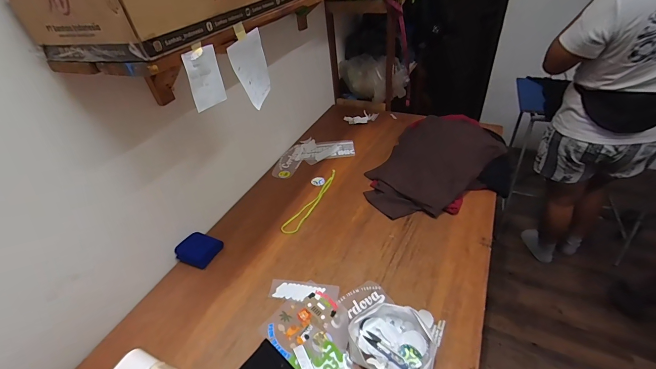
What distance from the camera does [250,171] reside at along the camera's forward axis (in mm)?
1287

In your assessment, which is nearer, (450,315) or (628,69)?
(450,315)

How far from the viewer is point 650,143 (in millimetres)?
1177

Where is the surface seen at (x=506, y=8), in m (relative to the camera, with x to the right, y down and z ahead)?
(1.162, -1.146, 2.017)

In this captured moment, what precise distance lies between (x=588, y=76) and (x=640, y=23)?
22.8 cm

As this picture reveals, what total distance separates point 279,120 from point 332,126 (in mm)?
307

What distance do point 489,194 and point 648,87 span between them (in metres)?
0.68

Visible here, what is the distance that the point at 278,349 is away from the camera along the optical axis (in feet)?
2.54

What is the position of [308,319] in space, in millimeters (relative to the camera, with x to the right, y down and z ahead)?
(-51, 361, 827)

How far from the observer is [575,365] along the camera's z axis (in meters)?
1.35

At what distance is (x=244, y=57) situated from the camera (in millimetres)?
664

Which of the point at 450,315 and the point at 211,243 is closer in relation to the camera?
the point at 450,315

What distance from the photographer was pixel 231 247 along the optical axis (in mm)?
1047

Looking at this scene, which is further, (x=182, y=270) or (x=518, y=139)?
(x=518, y=139)

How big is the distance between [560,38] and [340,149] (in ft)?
2.96

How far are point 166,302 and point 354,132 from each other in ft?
3.51

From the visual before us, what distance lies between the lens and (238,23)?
632mm

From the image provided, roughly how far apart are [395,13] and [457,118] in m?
0.56

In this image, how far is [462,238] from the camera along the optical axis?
972mm

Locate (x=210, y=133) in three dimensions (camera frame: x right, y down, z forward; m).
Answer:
(-0.420, -0.180, 1.102)

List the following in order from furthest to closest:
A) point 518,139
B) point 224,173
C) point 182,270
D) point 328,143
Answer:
1. point 518,139
2. point 328,143
3. point 224,173
4. point 182,270

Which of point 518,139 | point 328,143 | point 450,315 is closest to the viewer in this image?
point 450,315

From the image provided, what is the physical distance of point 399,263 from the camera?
3.057 ft
